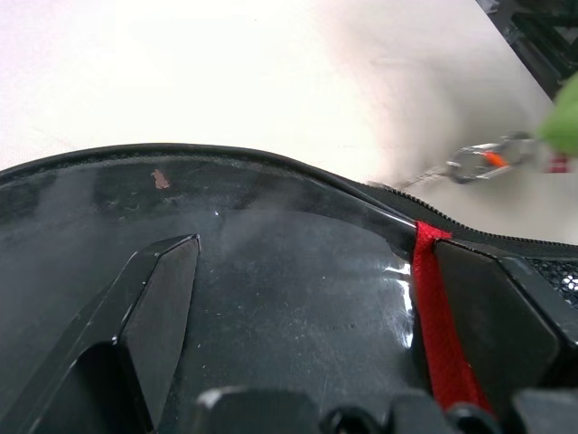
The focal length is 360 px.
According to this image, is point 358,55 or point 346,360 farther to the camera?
point 358,55

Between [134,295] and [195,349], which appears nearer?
[134,295]

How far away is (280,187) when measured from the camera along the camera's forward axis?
0.11m

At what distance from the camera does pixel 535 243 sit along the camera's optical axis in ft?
0.37

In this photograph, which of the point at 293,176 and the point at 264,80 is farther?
the point at 264,80

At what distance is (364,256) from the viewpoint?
10.8 centimetres

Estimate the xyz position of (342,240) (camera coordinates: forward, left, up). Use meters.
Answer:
(0.110, -0.017, -0.006)

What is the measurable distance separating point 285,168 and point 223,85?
0.195 ft

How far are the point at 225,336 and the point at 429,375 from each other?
0.175ft

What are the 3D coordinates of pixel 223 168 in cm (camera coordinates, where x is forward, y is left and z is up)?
(11.3, 2.1, 1.6)

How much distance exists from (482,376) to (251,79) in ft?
0.45

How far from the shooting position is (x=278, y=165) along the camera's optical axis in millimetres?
116

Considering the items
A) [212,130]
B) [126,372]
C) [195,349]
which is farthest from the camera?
[212,130]

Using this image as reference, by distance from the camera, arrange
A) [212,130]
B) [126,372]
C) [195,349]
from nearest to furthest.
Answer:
[126,372], [195,349], [212,130]

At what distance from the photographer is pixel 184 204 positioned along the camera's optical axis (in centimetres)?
11.0

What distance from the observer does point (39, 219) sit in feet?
0.33

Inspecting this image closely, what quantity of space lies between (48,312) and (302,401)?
72mm

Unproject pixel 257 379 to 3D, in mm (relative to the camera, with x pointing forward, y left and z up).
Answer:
(89, 8, -40)

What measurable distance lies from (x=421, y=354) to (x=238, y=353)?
0.159ft

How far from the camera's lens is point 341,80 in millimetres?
166

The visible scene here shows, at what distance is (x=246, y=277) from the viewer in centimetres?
10.3

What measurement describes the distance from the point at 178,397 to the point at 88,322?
0.107 ft

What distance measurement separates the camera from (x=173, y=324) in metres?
0.08
